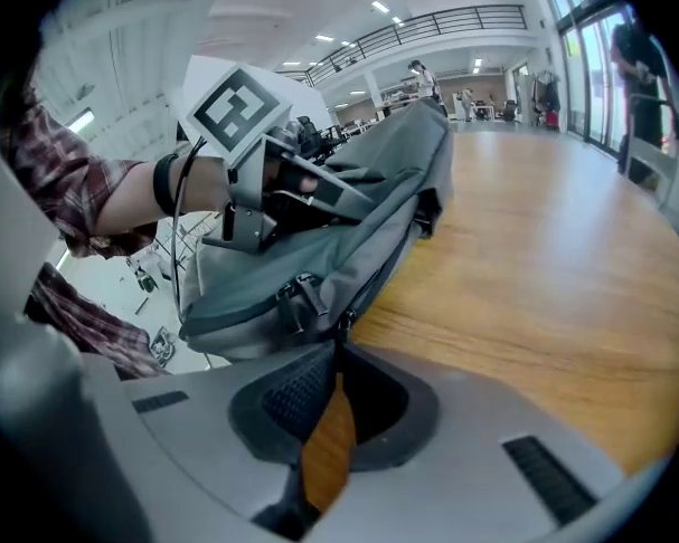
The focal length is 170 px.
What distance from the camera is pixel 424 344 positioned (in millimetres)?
111

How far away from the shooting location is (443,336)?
0.108 meters

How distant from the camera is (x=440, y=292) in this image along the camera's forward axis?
5.21 inches

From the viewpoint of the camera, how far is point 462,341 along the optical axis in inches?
3.94

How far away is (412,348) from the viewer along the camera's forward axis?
11.5 cm

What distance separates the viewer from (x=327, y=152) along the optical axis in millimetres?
2879

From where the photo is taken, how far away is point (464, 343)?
3.87 inches
